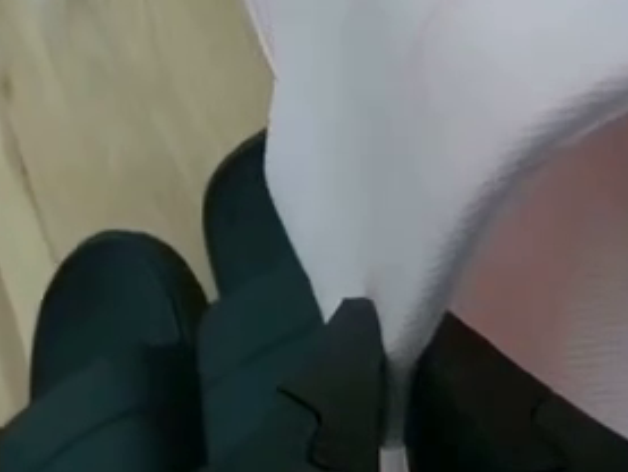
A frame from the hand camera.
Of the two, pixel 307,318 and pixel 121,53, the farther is pixel 121,53.
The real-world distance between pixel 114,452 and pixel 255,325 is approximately 61mm.
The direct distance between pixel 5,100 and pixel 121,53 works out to 102mm.
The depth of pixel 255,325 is 190mm.
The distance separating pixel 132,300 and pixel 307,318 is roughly 85mm.
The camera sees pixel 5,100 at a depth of 433mm.
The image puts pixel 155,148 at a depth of 355mm.
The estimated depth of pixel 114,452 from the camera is 211mm.
